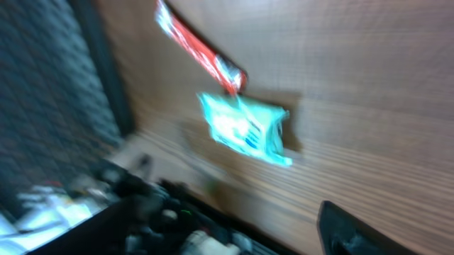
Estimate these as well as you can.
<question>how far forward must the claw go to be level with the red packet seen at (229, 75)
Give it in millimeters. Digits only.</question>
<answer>205</answer>
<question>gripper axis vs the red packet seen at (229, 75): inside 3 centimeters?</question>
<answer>Yes</answer>
